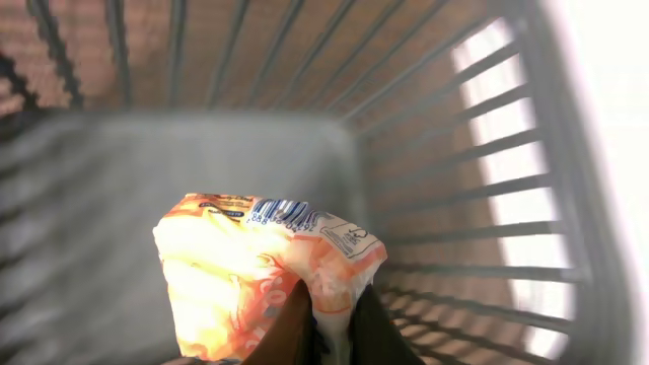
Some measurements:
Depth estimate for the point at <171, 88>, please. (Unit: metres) The camera is 0.290 metres from the point at <171, 88>.
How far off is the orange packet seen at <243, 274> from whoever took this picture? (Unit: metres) It's 0.095 metres away.
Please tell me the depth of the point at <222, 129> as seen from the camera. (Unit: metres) It's about 0.360 metres away.
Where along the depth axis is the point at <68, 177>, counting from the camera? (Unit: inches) The depth is 11.3 inches.
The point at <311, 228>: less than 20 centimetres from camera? Yes
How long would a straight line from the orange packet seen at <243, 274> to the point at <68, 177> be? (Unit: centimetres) The distance is about 28.2 centimetres.
